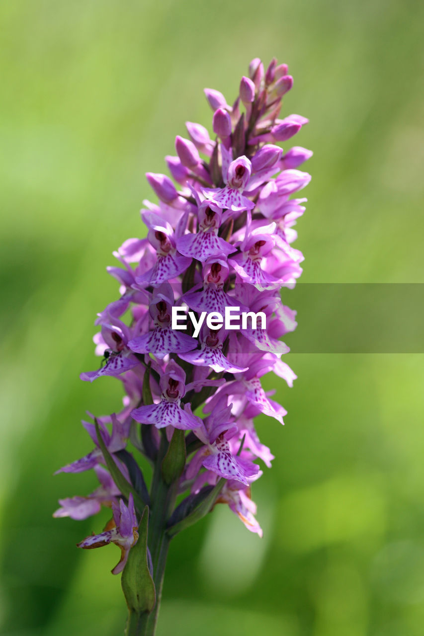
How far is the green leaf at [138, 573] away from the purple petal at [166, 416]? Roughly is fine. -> Approximately 27 mm
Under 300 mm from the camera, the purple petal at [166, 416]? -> Yep
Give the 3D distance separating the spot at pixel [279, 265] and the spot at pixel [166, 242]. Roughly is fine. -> Approximately 23 mm
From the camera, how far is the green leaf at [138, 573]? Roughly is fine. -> Approximately 132 mm
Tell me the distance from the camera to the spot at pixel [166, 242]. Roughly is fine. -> Approximately 142 mm
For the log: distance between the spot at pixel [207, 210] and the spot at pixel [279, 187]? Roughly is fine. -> Approximately 18 mm
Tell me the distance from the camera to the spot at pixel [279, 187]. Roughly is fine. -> Approximately 149 mm
